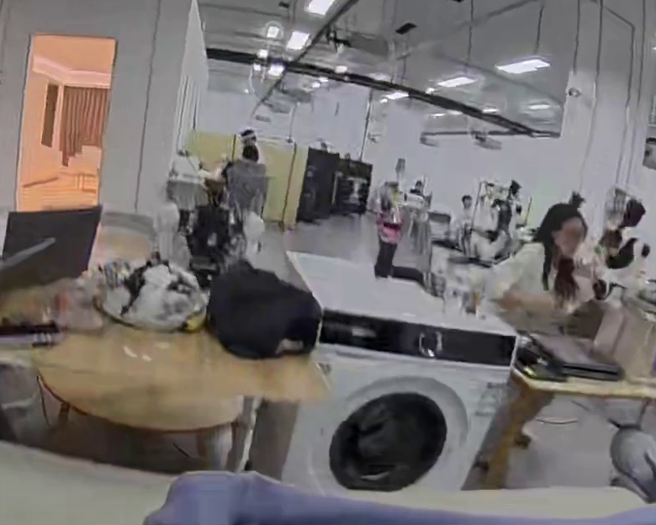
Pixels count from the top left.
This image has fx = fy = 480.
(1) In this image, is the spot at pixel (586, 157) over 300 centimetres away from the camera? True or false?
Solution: True
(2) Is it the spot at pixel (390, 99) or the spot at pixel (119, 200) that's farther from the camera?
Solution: The spot at pixel (390, 99)
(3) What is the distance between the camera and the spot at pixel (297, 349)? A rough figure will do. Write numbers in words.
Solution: One hundred eleven centimetres
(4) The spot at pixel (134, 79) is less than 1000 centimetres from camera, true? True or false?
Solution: True
